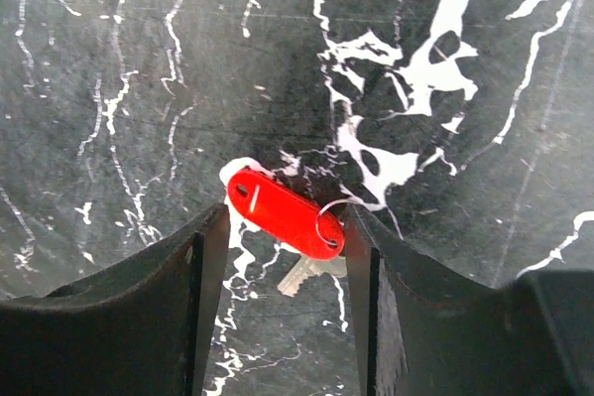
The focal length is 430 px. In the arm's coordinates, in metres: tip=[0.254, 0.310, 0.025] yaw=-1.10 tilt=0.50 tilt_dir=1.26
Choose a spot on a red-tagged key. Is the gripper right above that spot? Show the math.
Red-tagged key: at (278, 209)
Where the gripper would land: (289, 205)
Error right in the picture ~ -0.004 m
Error up in the picture ~ -0.002 m
Picture right, in the arm's axes = (cos(yaw), sin(yaw)) = (cos(-1.10), sin(-1.10)) = (0.454, -0.891)
Picture up, in the arm's axes = (-sin(yaw), cos(yaw)) = (0.891, 0.454)
Move = error right * picture right + error up * picture up = -0.004 * (0.454, -0.891) + (-0.002) * (0.891, 0.454) = (-0.004, 0.003) m
Goal = tip + move = (0.254, 0.310) + (-0.004, 0.003) = (0.250, 0.313) m
Length of the move = sqrt((-0.004)**2 + 0.003**2) = 0.005 m
Lined up (within 0.02 m)? 0.005 < 0.02, so yes
